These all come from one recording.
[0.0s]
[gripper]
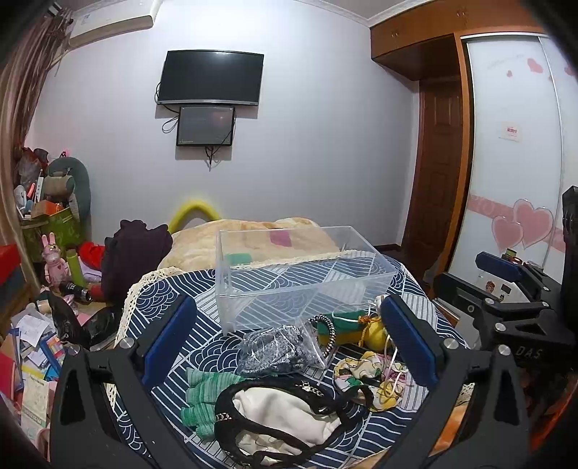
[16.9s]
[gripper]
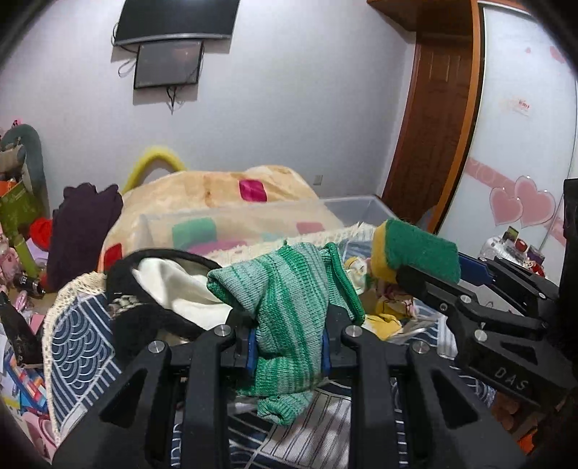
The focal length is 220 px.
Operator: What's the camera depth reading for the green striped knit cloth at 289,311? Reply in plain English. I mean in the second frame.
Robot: 0.09m from the camera.
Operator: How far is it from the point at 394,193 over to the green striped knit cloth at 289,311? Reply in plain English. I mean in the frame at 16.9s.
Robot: They're about 2.32m apart.
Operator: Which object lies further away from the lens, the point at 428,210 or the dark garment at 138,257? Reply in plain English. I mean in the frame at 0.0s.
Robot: The point at 428,210 lies farther out.
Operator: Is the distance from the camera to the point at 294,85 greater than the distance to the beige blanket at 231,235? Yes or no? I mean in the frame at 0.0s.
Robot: yes
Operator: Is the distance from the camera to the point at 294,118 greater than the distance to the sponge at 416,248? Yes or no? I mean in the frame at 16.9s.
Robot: yes
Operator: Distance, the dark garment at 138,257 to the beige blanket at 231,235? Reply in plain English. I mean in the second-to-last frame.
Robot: Straight line: 0.52m.
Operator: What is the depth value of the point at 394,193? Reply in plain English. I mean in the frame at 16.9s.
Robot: About 2.09m from the camera.
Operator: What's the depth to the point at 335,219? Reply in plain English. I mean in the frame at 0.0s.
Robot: Maybe 2.01m.
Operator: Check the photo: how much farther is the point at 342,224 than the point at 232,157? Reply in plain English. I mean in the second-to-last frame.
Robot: The point at 342,224 is 0.54m farther back.
